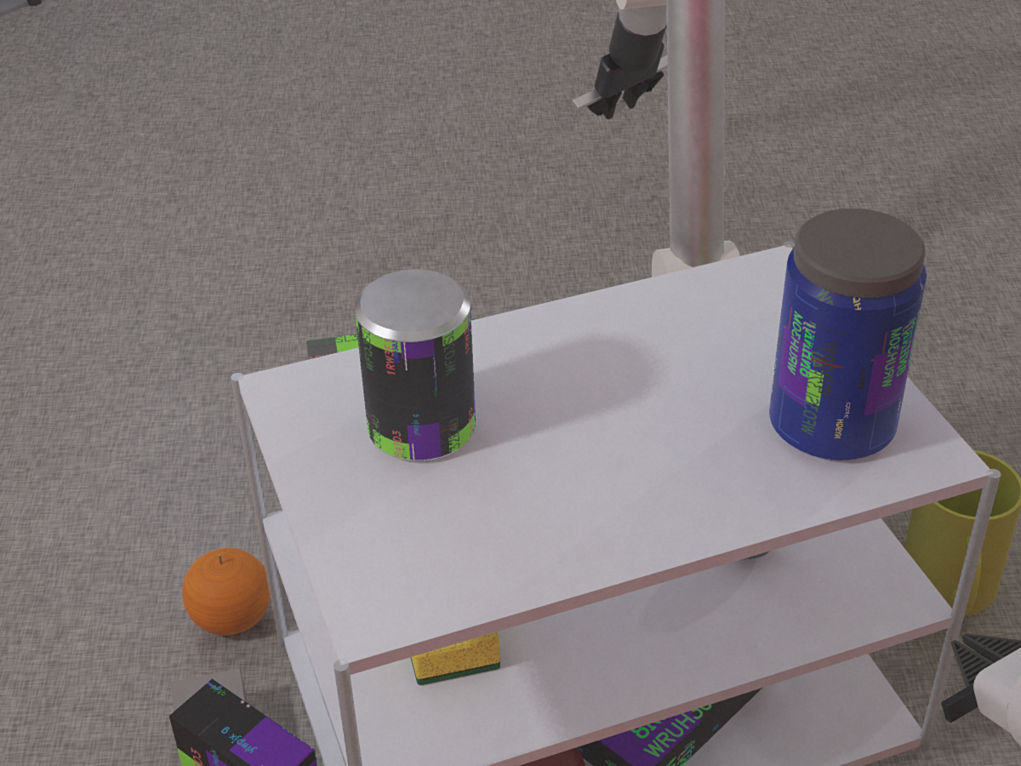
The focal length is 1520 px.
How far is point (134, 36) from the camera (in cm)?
211.0
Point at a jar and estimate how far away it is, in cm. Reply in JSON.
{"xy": [847, 333], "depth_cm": 93.1}
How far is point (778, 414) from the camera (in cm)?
101.0
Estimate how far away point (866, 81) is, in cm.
197.5
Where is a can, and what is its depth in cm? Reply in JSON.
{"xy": [417, 363], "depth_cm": 95.4}
